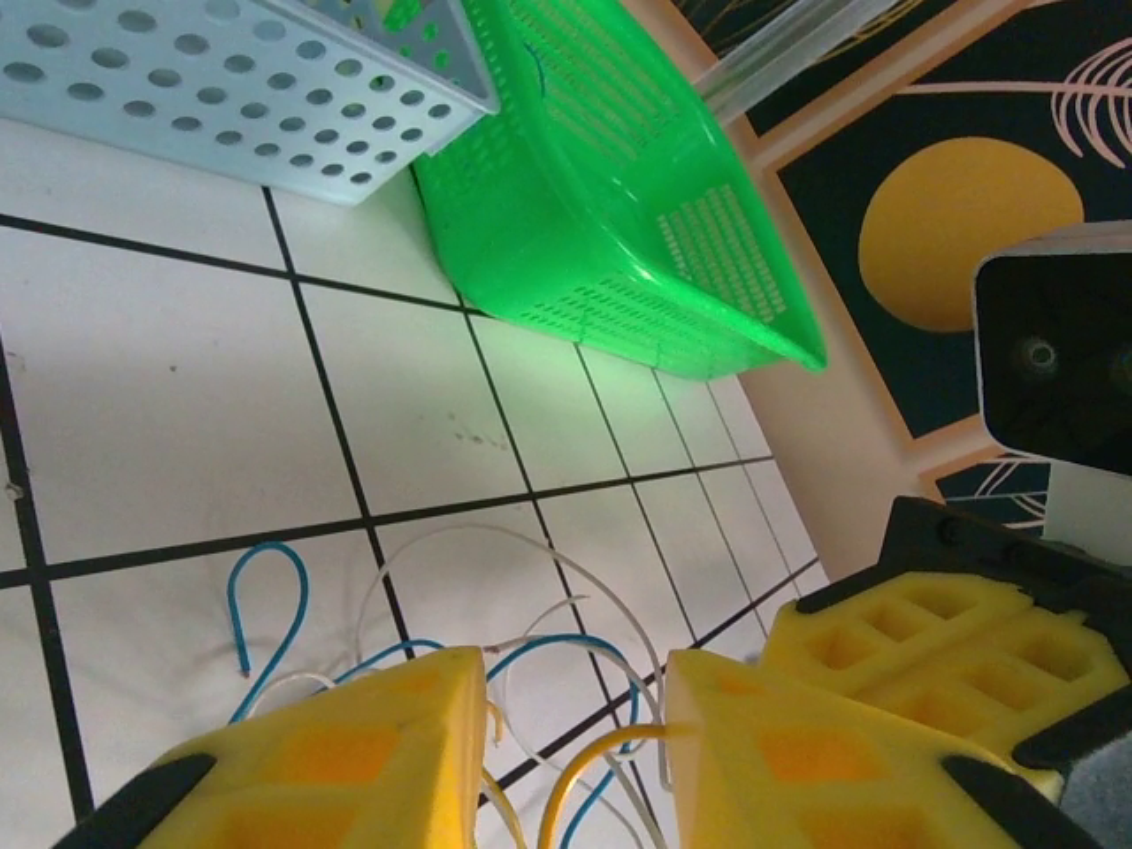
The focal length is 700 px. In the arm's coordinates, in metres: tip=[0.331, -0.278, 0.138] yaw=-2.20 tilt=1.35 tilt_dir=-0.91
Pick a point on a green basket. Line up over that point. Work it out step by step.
Green basket: pixel (598, 220)
Spot straight below the gripper: (124, 835)
Offset right in the picture ≈ 0.048 m
Offset up in the picture ≈ 0.208 m
Picture right, in the arm's axes = (cos(yaw), sin(yaw)) = (cos(-2.20), sin(-2.20)) = (-0.589, -0.808)
Picture up, in the arm's axes = (-sin(yaw), cos(yaw)) = (0.808, -0.589)
Move = offset right × picture right + offset up × picture up = 0.048 × (-0.589, -0.808) + 0.208 × (0.808, -0.589) = (0.140, -0.161) m
Goal = tip + move = (0.331, -0.278) + (0.140, -0.161) = (0.471, -0.439) m
Length of the move = √(0.140² + (-0.161)²) = 0.213 m
Lined up already (within 0.02 m)? 0.213 ≥ 0.02, so no
